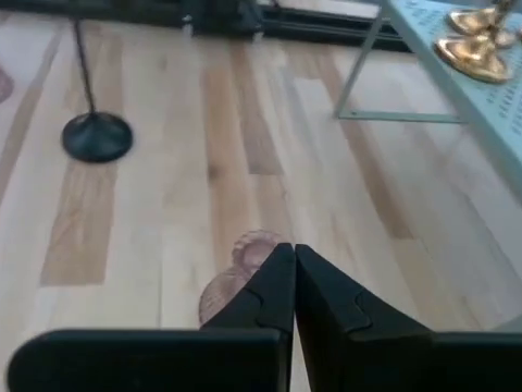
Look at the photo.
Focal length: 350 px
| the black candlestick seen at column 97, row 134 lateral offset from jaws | 172 mm to the left |
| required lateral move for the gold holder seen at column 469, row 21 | Right |
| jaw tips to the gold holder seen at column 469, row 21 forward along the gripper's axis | 264 mm |
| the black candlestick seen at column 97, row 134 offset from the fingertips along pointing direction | 249 mm |
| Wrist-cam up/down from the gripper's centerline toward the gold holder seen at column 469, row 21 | Up |
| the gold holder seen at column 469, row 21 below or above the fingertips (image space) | Above |
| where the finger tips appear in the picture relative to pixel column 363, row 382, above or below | Above |
